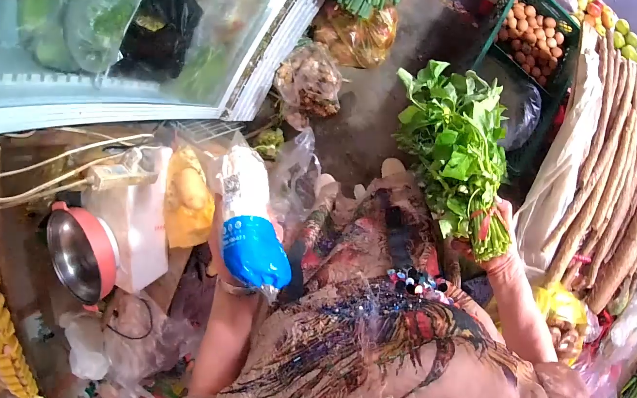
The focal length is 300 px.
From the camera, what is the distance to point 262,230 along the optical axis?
0.309 meters

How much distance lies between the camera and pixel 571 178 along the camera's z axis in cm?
41.3

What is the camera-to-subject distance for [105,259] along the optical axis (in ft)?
1.811

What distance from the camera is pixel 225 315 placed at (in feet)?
1.197

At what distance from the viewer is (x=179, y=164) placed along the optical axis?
2.319 ft

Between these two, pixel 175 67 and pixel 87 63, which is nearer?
pixel 87 63

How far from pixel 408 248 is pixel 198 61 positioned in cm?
63.3

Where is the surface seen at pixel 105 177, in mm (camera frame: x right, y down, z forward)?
(-398, -36, 453)

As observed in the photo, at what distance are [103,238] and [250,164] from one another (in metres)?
0.491

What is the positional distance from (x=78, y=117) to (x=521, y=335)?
857 millimetres

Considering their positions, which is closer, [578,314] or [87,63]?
[87,63]

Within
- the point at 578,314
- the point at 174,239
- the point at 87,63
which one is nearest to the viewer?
the point at 87,63

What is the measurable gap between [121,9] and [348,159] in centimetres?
96.2

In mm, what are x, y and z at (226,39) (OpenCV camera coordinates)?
(-255, -442, 712)

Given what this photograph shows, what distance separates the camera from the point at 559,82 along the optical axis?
767mm

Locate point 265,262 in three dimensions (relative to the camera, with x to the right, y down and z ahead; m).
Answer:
(-0.053, 0.065, 0.293)

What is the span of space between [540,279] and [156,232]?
3.012ft

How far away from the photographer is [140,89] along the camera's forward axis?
0.590 meters

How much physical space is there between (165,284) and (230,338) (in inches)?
25.29

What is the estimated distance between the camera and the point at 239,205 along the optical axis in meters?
0.307

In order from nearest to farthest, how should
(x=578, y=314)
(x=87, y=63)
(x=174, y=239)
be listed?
(x=87, y=63)
(x=578, y=314)
(x=174, y=239)

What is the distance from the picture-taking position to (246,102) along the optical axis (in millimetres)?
942
